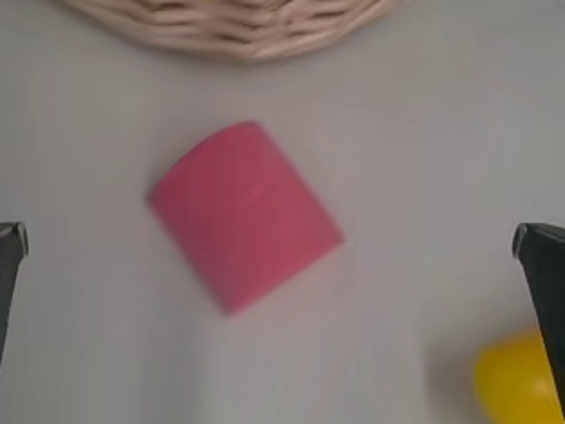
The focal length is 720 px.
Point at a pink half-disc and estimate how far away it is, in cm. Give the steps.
Position in the image: (236, 205)
Edge pixels: (194, 147), (286, 277)
Apparent size = √((286 - 194)² + (277 - 147)²) = 159 px
Actual size ≈ 5.1 cm
Distance = focal length × actual size / apparent size = 720 × 5.1 / 159 = 23.1 cm
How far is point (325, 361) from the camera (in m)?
0.23
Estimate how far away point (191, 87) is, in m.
0.26
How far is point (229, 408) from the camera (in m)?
0.21
